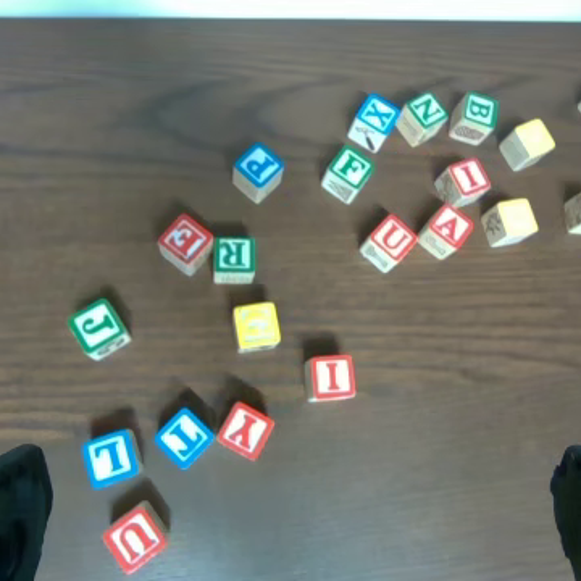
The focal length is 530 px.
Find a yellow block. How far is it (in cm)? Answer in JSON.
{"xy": [255, 320], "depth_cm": 38.0}
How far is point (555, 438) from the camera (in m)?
0.428
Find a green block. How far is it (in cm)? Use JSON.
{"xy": [481, 105], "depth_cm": 46.0}
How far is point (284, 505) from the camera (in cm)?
38.1
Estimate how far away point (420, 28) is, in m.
0.510
